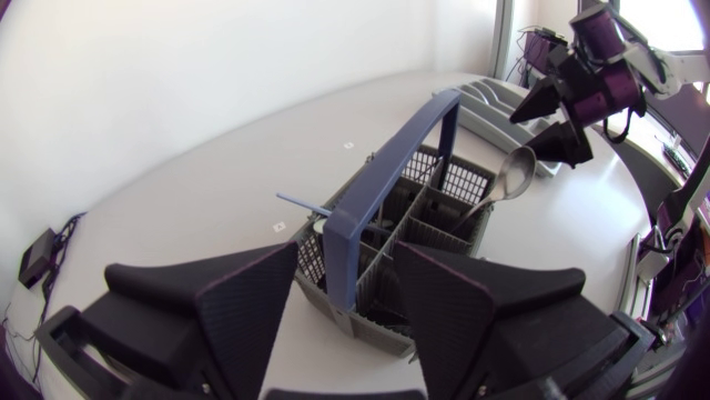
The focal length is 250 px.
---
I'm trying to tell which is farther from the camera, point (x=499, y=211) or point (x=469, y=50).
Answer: Point (x=469, y=50).
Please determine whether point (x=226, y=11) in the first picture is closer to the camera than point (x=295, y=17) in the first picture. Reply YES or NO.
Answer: YES.
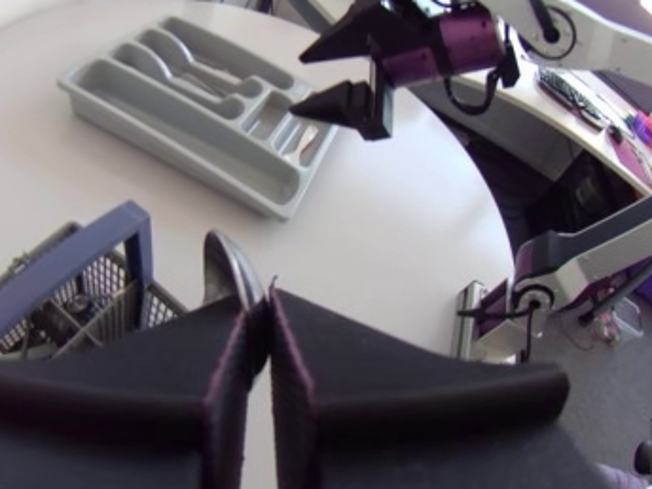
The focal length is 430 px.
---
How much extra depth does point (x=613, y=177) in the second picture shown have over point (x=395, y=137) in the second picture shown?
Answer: 83.1 centimeters.
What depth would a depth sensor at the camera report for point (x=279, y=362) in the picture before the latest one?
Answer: 23.0 centimeters.
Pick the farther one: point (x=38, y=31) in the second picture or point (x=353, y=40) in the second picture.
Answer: Point (x=38, y=31) in the second picture.
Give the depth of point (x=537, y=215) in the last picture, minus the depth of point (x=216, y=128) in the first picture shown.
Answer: 147.8 centimeters.
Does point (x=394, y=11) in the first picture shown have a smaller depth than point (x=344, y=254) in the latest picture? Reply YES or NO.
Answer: NO.
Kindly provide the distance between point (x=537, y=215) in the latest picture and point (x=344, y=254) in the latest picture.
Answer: 189.6 centimeters.
